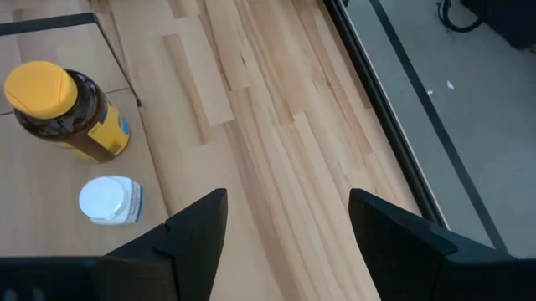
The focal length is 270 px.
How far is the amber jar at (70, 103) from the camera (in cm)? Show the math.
Physical size: about 6.8 cm
Opposite edges: (53, 141), (83, 75)
Size in pixels = sqrt((83 - 53)^2 + (141 - 75)^2) = 72 px
Depth = focal length * physical size / size in pixels = 270 * 6.8 / 72 = 25.5 cm
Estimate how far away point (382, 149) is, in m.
0.485
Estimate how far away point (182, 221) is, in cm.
7.6
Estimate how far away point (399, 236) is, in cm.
7.4
